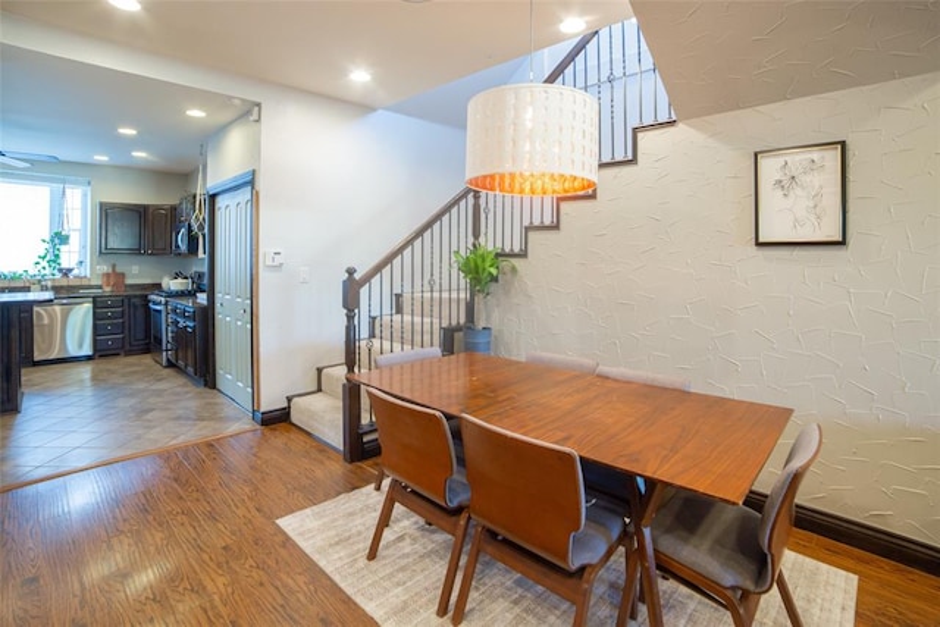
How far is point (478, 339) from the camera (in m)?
3.812
